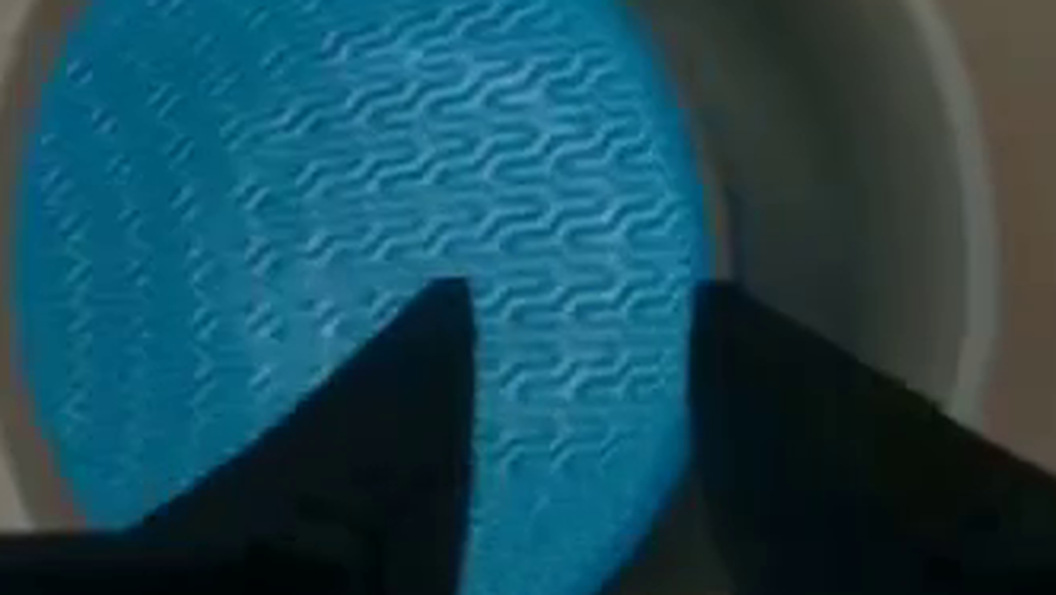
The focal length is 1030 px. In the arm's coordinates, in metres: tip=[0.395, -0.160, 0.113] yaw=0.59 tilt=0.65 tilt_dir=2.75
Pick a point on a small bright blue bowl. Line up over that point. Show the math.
Small bright blue bowl: pixel (341, 179)
Going straight down, the gripper lands at: (641, 336)
Offset right in the picture ≈ -0.040 m
Offset up in the picture ≈ 0.021 m
Picture right, in the arm's axes = (cos(yaw), sin(yaw)) = (cos(0.59), sin(0.59)) = (0.831, 0.556)
Picture up, in the arm's axes = (-sin(yaw), cos(yaw)) = (-0.556, 0.831)
Move = offset right × picture right + offset up × picture up = -0.040 × (0.831, 0.556) + 0.021 × (-0.556, 0.831) = (-0.045, -0.005) m
Goal = tip + move = (0.395, -0.160) + (-0.045, -0.005) = (0.350, -0.165) m
Distance to move = √((-0.045)² + (-0.005)²) = 0.045 m
Lined up to begin with (within 0.02 m)? 0.045 ≥ 0.02, so no
